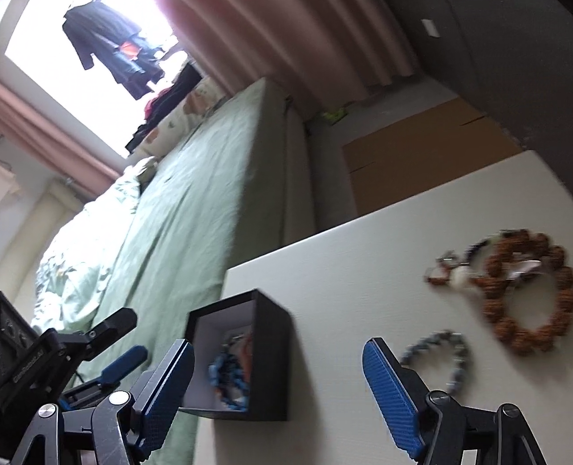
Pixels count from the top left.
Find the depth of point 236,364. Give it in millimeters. Roughly 250 mm.
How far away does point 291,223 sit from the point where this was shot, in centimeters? Approximately 71.2 cm.
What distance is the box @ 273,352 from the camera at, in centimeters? Its depth is about 22.4 cm.
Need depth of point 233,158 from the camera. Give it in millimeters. I'd say 728 mm.
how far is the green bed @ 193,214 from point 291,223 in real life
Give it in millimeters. Somewhere around 250 mm.
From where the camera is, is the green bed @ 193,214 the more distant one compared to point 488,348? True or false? True
